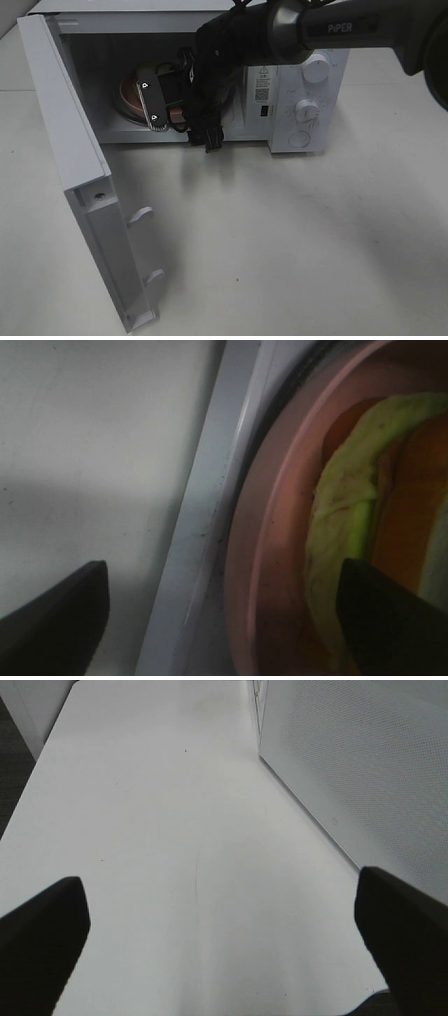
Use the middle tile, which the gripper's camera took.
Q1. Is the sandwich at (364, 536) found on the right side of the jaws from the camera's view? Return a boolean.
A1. True

